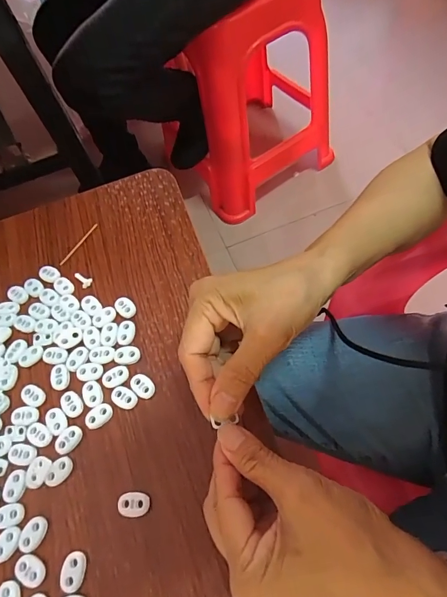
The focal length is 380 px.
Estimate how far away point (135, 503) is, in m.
0.269
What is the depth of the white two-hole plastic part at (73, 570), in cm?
25.5
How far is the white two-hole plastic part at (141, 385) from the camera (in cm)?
30.9
